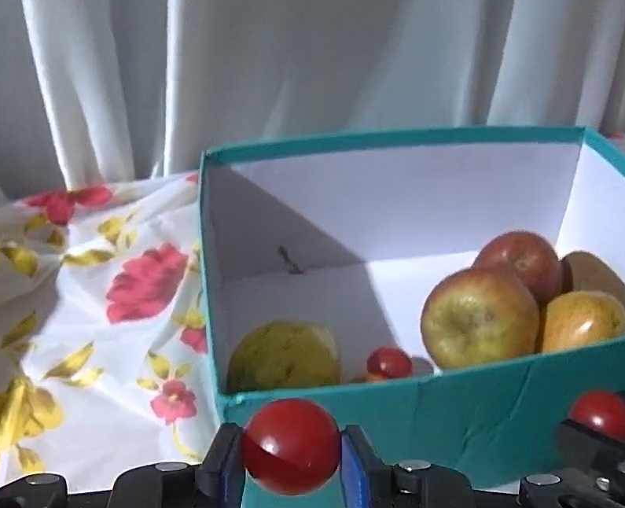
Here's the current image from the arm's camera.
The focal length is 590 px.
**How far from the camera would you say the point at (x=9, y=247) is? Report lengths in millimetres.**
413

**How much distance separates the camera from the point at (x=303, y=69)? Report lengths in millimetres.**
530

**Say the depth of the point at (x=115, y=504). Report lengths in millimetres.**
81

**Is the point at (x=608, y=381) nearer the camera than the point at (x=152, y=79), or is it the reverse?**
point at (x=608, y=381)

